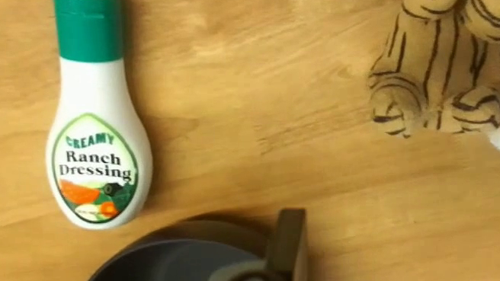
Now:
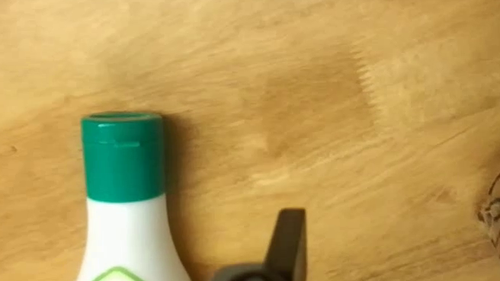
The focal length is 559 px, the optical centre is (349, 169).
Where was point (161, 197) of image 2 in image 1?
[121, 60]
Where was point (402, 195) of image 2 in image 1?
[311, 69]
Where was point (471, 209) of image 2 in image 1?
[362, 82]
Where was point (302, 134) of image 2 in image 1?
[234, 16]
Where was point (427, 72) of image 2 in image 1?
out of view
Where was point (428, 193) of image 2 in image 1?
[331, 69]
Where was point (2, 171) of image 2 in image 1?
out of view
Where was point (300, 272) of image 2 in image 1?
on the gripper
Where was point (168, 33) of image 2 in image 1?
out of view
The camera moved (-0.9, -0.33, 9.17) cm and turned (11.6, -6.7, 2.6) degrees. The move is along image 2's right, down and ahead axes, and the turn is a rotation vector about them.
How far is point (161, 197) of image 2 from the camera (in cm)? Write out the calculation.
Same point in image 1: (121, 60)
Lens distortion: small
With the camera's turn undone = (121, 60) rotated by (-11.6, 6.7, -2.6) degrees = (195, 185)
Parallax in x = 195 − 161 = 34 px
Pixels from centre = 195 − 349 = -154 px
Depth = (focal length × move right − pixels from centre × move ahead) / parallax = (559 × (-0.9) − (-154) × 9.17) / 34 = (-503.1 − (-1412.18)) / 34 = 909.08 / 34 = 26.7 cm
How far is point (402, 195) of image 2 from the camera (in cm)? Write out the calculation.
Same point in image 1: (311, 69)
Lens distortion: small
With the camera's turn undone = (311, 69) rotated by (-11.6, 6.7, -2.6) degrees = (375, 184)
Parallax in x = 375 − 402 = -27 px
Pixels from centre = 375 − 349 = 26 px
Depth = (focal length × move right − pixels from centre × move ahead) / parallax = (559 × (-0.9) − 26 × 9.17) / (-27) = (-503.1 − 238.42) / (-27) = -741.52 / (-27) = 27.5 cm
